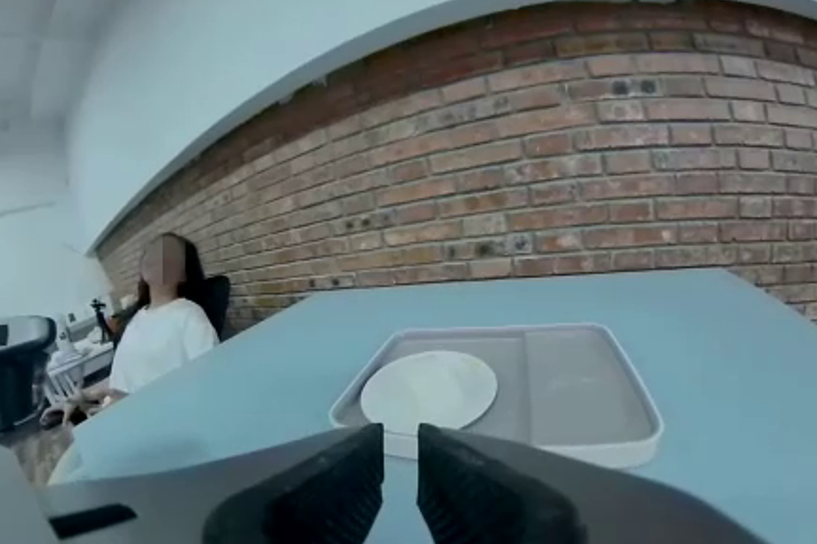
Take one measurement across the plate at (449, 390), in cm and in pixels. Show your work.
Real size ~ 15.9 cm
Edge pixels: (362, 402), (496, 381)
Size in the image = sqrt((496 - 362)**2 + (402 - 381)**2) = 136 px
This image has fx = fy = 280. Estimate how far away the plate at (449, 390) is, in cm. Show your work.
Distance from the camera = focal length * real size / size in the image = 280 * 15.9 / 136 = 32.7 cm
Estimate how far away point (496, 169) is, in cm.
67.3
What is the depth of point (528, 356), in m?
0.35
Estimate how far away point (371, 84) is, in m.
0.72
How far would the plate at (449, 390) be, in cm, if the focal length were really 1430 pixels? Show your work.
Distance from the camera = focal length * real size / size in the image = 1430 * 15.9 / 136 = 167.2 cm
